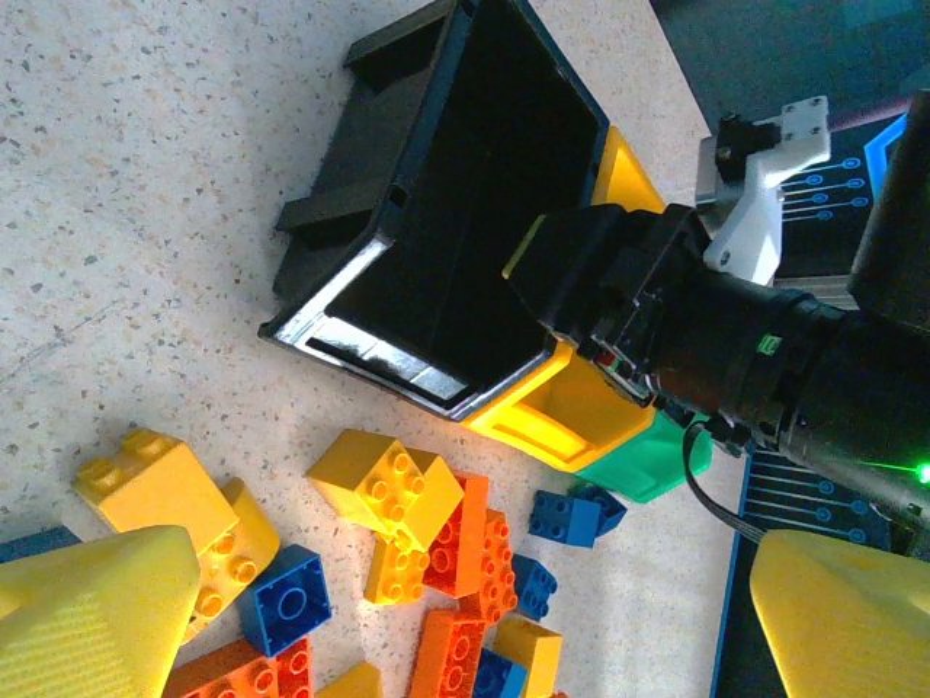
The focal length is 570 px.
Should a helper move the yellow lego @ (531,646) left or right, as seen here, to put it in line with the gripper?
left
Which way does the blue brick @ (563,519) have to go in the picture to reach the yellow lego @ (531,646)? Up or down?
down
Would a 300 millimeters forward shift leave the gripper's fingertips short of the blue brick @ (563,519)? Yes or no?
no
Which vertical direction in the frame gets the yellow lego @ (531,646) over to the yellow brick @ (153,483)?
up
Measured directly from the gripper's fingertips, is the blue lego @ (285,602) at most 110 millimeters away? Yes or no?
no
